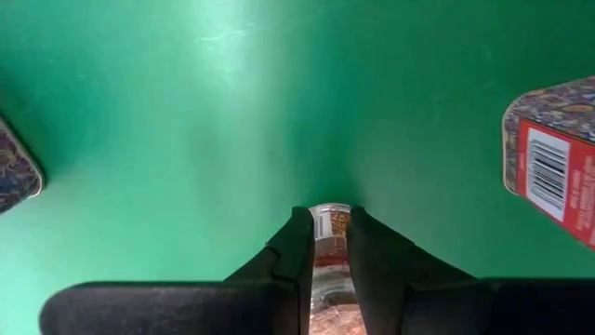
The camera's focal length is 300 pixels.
Please report the distance between the lens and point x=19, y=77. About 0.123 meters
How far back from the lens is point x=127, y=275? About 0.167 meters
the depth at point x=64, y=164? About 0.139 meters
